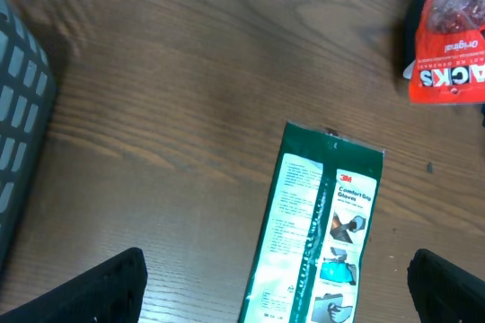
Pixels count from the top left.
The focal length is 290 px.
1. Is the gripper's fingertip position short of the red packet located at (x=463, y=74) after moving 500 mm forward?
no
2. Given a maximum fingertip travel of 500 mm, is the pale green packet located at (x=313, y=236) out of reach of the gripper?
no
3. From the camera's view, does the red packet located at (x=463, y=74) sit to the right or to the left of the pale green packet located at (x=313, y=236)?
right
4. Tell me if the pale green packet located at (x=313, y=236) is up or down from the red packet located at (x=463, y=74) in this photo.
down
